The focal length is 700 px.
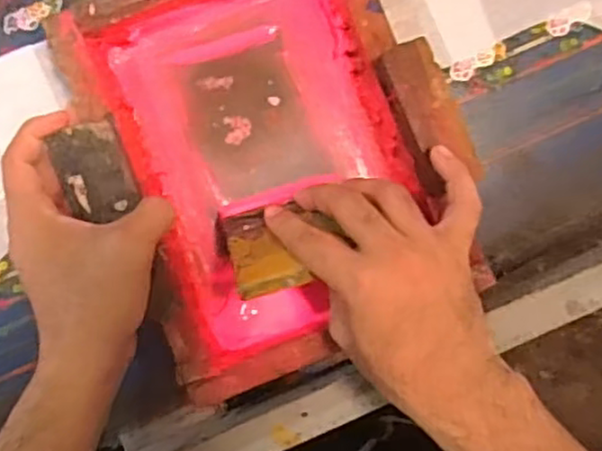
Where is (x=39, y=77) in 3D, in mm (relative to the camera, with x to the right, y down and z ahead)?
(-182, -103, 478)

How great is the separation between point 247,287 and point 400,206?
9.9 centimetres

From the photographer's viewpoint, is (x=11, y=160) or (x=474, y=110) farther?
(x=474, y=110)

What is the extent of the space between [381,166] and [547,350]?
3.449 feet

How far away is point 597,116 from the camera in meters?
0.499

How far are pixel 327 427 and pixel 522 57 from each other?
0.956 ft

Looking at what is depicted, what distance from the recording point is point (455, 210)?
0.407m

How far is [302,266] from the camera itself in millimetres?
406

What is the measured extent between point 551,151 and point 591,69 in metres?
0.063

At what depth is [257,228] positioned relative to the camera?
443 mm

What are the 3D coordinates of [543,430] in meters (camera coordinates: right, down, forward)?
(0.126, 0.107, 0.371)

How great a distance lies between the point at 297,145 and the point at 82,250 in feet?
0.562

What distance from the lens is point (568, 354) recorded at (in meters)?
1.386

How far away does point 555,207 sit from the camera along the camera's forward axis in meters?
0.507

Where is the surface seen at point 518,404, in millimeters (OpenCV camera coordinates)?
(115, 95, 377)

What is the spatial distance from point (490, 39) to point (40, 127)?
30.8 cm

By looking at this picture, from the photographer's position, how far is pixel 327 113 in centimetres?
48.5

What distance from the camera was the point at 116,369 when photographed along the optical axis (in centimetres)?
39.1

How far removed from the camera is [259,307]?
0.482 m
